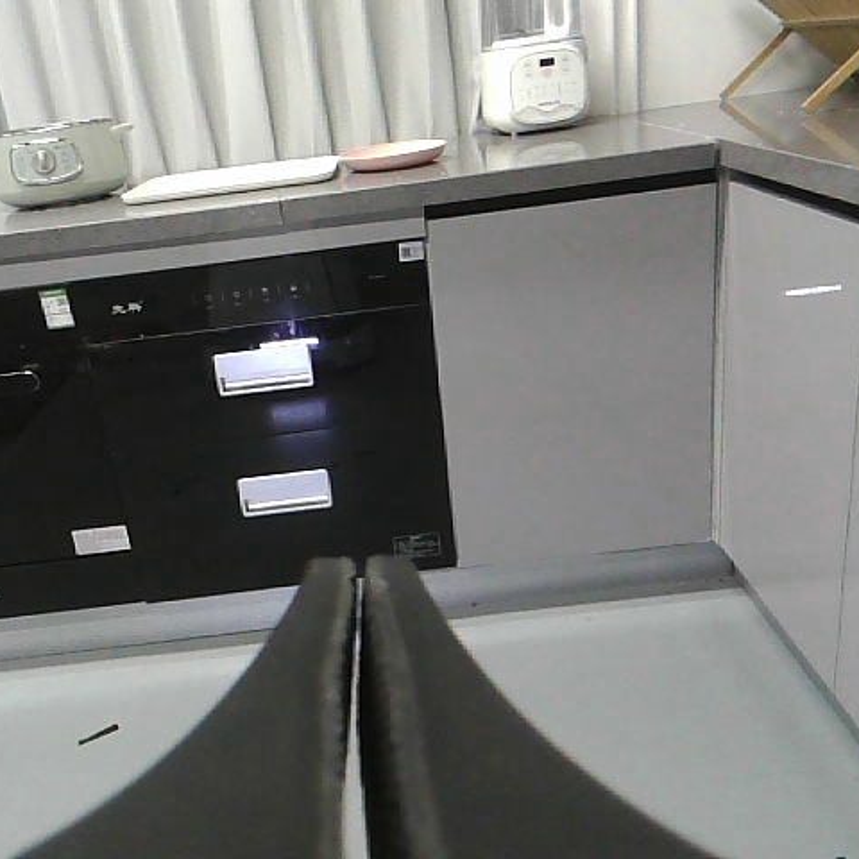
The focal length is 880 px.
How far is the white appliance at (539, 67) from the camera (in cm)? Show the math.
True size ≈ 20.6 cm
Edge pixels: (482, 67), (586, 67)
Size in the image = 586 − 482 = 104 px
Depth = focal length × true size ÷ size in the image = 880 × 20.6 ÷ 104 = 174.3 cm
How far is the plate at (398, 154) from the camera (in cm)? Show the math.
True size ≈ 19.0 cm
Edge pixels: (340, 161), (440, 150)
Size in the image = √((440 − 340)² + (161 − 150)²) = 101 px
Depth = focal length × true size ÷ size in the image = 880 × 19.0 ÷ 101 = 165.5 cm
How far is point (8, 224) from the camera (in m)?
1.50
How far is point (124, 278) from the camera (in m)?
1.45
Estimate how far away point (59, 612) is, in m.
1.70
